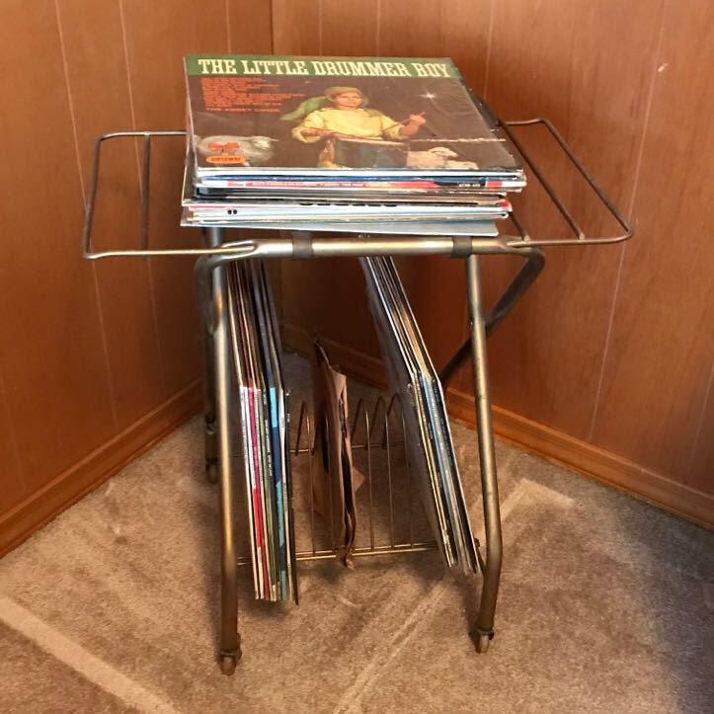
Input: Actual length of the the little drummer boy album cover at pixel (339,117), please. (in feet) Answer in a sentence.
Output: Along its longest axis, the the little drummer boy album cover at pixel (339,117) measures 1.1 ft.
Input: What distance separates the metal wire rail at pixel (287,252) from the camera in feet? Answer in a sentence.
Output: From where the picture was taken, the metal wire rail at pixel (287,252) is about 4.4 ft away.
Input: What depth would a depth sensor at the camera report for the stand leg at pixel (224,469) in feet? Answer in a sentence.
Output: Relative to the camera, the stand leg at pixel (224,469) sits at a depth of 4.8 ft.
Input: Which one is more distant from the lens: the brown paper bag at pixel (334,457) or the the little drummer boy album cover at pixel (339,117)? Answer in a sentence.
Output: Between the brown paper bag at pixel (334,457) and the the little drummer boy album cover at pixel (339,117), the greater distance from the camera belongs to the brown paper bag.
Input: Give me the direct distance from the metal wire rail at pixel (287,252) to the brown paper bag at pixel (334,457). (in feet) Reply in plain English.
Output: Straight-line distance, the metal wire rail at pixel (287,252) to the brown paper bag at pixel (334,457): 1.2 ft.
